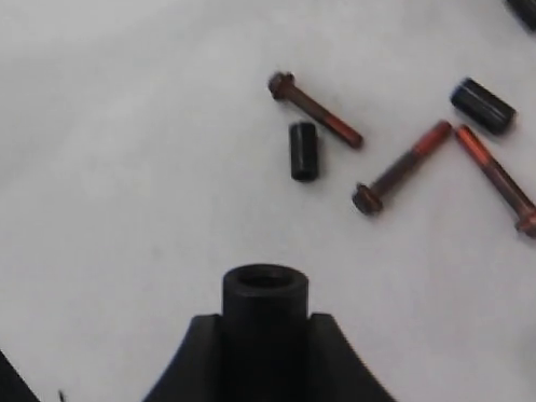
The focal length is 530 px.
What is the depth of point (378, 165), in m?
0.325
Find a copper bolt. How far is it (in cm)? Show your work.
Location: (367, 197)
Edges: (359, 208), (440, 120)
Span in the image = √((440 − 359)² + (208 − 120)²) = 120 px
Physical span ≈ 7.3 cm
Depth = focal length × physical span / span in the image = 530 × 7.3 / 120 = 32.2 cm
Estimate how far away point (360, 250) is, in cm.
31.0
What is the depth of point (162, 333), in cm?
32.7
